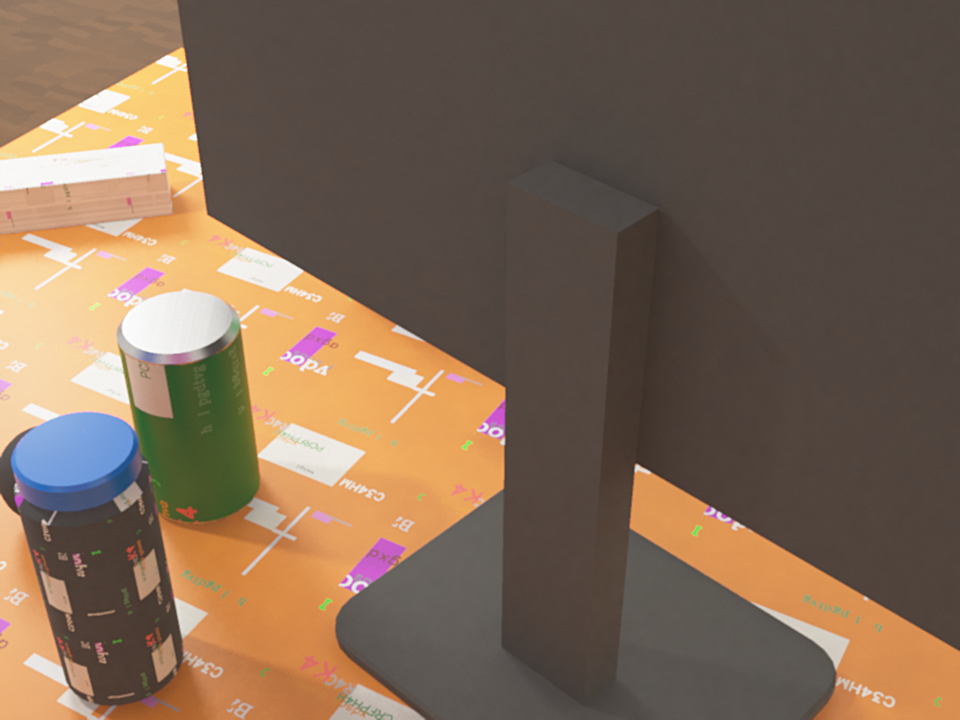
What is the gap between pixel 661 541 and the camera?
2.518 ft

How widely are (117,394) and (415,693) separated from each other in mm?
322

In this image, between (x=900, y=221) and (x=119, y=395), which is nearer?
(x=900, y=221)

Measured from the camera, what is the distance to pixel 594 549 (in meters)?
0.598

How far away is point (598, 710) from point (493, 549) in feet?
0.398

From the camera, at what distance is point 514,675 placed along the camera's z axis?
67.7 cm

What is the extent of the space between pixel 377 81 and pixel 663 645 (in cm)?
31.7

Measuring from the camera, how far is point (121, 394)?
0.875m

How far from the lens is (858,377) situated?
0.485m

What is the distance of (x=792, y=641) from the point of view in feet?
2.281

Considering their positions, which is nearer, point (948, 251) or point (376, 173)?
point (948, 251)

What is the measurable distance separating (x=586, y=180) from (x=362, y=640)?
0.947ft

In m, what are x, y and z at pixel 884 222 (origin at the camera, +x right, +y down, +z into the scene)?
(0.134, -0.045, 0.448)

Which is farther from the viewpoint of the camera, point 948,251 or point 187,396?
point 187,396

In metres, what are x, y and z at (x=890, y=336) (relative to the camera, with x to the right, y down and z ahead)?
(0.141, -0.008, 0.467)

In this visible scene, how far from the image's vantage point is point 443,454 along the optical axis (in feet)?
2.716

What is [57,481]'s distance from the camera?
589 millimetres

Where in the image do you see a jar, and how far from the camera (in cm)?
[99,556], 60.8 cm
